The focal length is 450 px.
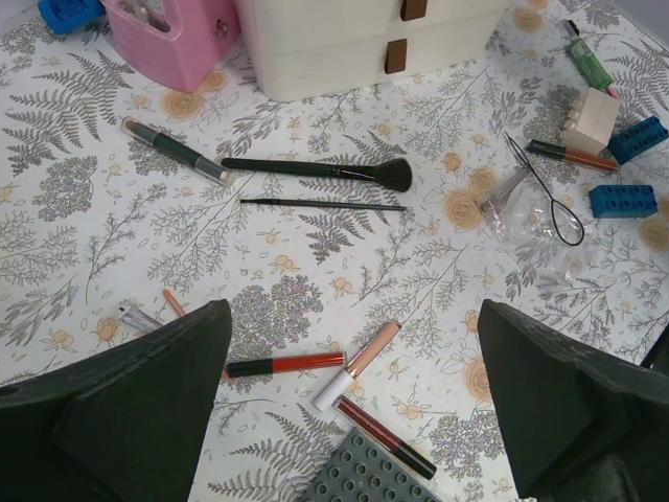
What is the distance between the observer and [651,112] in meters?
0.52

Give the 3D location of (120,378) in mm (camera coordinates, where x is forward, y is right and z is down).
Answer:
(85, -40, 24)

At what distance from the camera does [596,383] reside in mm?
75

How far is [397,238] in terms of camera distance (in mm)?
451

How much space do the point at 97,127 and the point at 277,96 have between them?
0.598 ft

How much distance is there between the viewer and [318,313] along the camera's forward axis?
16.64 inches

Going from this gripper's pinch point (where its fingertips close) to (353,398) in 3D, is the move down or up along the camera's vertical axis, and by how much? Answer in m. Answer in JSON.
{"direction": "down", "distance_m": 0.113}

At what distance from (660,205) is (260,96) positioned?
46.2 cm

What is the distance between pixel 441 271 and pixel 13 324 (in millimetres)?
390

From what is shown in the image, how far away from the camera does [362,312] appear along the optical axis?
42.6cm

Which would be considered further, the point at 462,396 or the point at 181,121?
the point at 181,121

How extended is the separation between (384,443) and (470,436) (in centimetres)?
8.2

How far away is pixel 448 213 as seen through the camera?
0.46m

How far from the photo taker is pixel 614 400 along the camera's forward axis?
68mm

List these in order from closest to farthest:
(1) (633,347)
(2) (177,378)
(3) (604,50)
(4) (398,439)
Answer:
(2) (177,378) < (4) (398,439) < (1) (633,347) < (3) (604,50)

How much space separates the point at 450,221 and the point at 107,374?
1.353 ft

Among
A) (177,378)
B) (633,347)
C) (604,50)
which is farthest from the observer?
(604,50)

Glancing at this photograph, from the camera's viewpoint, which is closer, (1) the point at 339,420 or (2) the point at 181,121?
(1) the point at 339,420

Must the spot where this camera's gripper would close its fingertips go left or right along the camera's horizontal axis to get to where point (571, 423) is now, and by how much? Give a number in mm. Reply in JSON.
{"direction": "right", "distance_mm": 39}

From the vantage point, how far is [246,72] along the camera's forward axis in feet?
1.62

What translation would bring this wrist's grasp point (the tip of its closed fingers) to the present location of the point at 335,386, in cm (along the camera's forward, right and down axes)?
(24.3, -0.5, 9.8)

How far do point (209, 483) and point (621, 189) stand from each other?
0.49 meters

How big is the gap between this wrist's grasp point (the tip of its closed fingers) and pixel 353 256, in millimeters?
293

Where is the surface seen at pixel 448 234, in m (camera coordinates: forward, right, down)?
(0.457, 0.118, -0.017)

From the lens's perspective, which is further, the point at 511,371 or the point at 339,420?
the point at 339,420

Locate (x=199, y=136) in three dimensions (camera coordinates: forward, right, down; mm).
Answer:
(468, -138, -117)

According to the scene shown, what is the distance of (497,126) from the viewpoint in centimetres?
50.1
